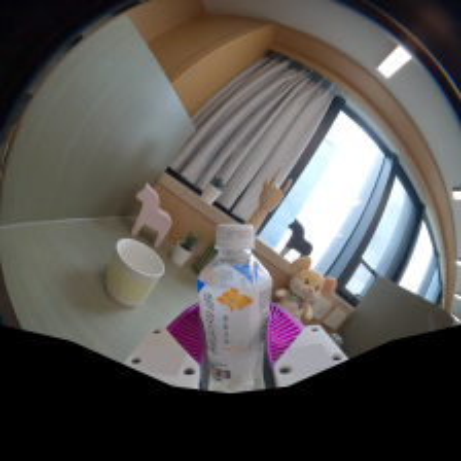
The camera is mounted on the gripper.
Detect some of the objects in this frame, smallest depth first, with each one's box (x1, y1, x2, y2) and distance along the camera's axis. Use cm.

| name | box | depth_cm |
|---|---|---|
| pale yellow cup | [107, 239, 165, 307] | 22.6 |
| pink horse figurine | [132, 183, 171, 247] | 49.0 |
| small potted plant | [171, 233, 200, 265] | 52.5 |
| plush toy | [276, 257, 338, 325] | 53.0 |
| small potted plant | [202, 177, 224, 204] | 61.4 |
| black horse figurine | [280, 220, 313, 255] | 67.2 |
| wooden hand model | [247, 169, 292, 233] | 68.8 |
| gray curtain | [171, 54, 335, 220] | 86.7 |

